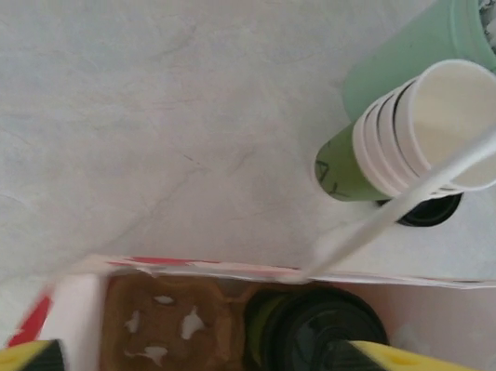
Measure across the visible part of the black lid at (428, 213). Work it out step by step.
Actual span: about 6.3 cm
Opposite edges: (397, 221), (457, 206)
Span in pixels = sqrt((457 - 397)^2 + (221 - 206)^2) = 62 px
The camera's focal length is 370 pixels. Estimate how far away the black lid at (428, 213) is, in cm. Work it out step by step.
Depth = focal length * actual span / span in pixels = 370 * 6.3 / 62 = 37.6 cm
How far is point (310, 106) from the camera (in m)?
0.392
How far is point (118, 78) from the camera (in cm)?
35.6
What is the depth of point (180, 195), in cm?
35.9
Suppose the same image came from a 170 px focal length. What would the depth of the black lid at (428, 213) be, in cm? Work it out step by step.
Depth = focal length * actual span / span in pixels = 170 * 6.3 / 62 = 17.3 cm
